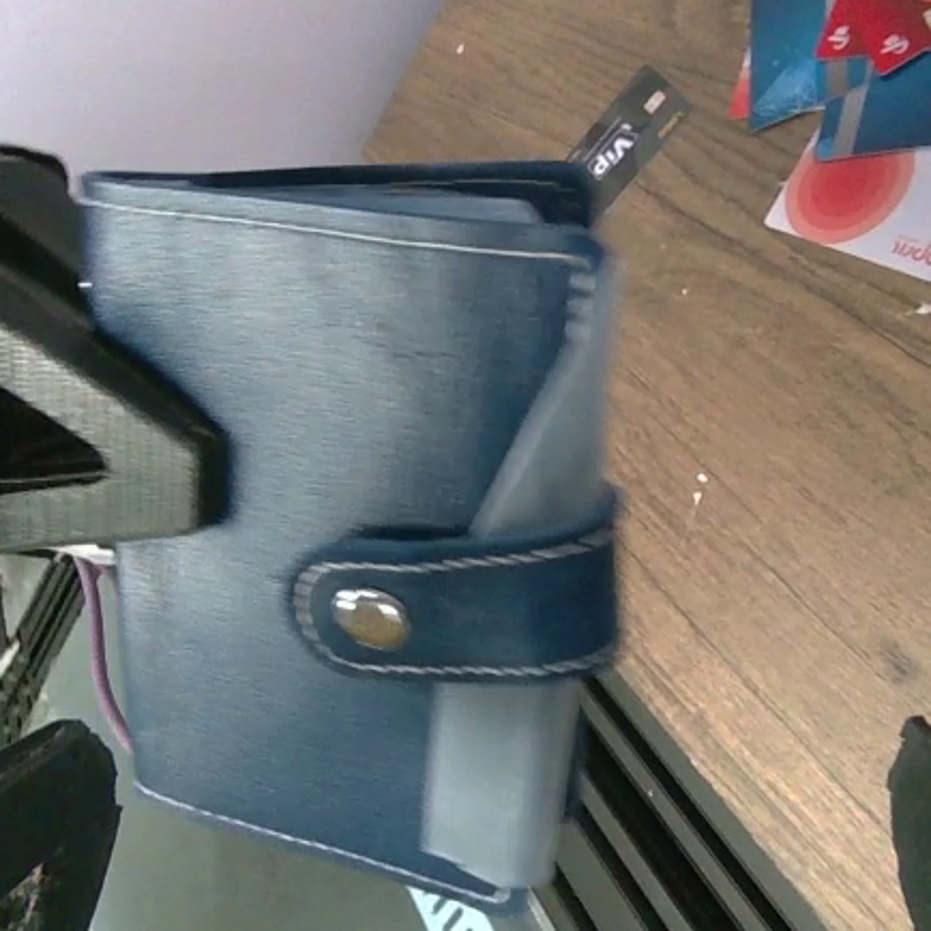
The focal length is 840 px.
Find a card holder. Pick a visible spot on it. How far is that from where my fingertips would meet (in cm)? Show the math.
Where the fingertips would meet: pixel (502, 774), depth ~ 9.5 cm
Card holder: pixel (357, 659), depth ~ 12.1 cm
Forward = object depth - fingertip depth = 12.1 - 9.5 = 2.6 cm
Right of the fingertips ~ -2.1 cm
Down from the fingertips ~ -0.7 cm
Distance = sqrt(forward**2 + right**2 + down**2) = sqrt(2.6**2 + (-2.1)**2 + (-0.7)**2) = 3.4 cm
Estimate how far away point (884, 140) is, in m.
0.34
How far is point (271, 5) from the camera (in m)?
0.61
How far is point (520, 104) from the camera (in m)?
0.52
